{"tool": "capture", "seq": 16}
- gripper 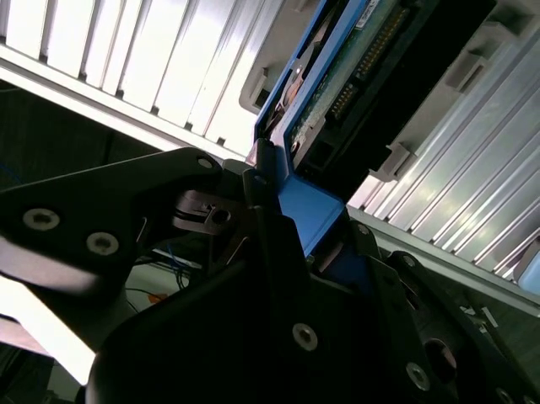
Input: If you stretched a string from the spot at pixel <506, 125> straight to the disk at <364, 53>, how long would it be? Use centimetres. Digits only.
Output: 36.2
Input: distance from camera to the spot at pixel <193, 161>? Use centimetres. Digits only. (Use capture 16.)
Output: 10.9
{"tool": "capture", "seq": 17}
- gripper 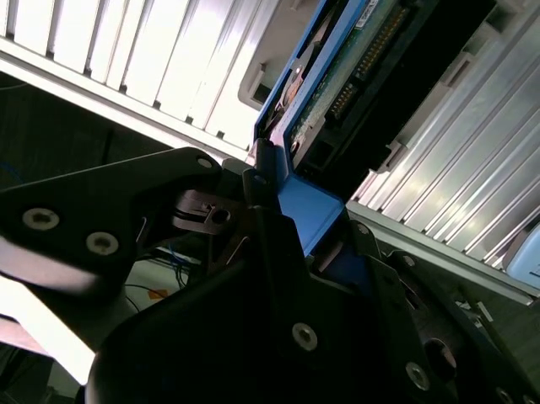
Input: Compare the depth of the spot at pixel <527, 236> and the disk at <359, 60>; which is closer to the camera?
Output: disk at <359, 60>
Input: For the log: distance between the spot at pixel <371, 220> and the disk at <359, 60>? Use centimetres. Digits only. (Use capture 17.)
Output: 37.9
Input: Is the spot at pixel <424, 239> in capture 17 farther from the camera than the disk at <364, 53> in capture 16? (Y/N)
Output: Y
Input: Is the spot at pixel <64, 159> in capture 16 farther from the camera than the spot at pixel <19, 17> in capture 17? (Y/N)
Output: Y
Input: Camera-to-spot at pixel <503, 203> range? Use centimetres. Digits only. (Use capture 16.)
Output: 43.1
